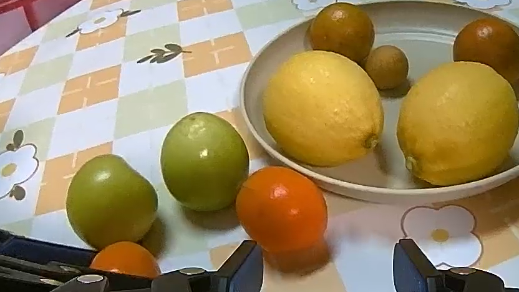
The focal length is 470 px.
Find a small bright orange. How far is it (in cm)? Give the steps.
Pixel: (281, 210)
Edges: (236, 209), (327, 209)
Apparent size = 327 − 236 = 91 px
Actual size ≈ 4.1 cm
Distance = focal length × actual size ÷ apparent size = 470 × 4.1 ÷ 91 = 21.2 cm
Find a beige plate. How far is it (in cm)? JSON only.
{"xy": [423, 30], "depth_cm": 33.6}
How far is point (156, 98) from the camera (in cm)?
32.6
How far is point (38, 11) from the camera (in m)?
0.849
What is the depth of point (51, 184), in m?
0.267
